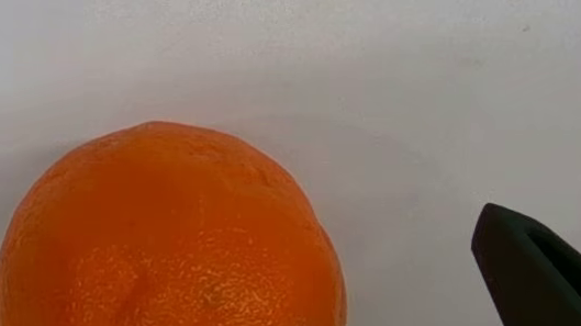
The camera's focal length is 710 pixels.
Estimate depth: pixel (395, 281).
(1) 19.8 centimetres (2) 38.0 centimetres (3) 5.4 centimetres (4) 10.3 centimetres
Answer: (1) 19.8 centimetres
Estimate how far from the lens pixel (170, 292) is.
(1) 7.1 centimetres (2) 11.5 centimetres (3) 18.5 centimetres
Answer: (2) 11.5 centimetres
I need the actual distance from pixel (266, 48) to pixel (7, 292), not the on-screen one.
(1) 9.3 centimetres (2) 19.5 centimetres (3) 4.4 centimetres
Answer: (1) 9.3 centimetres
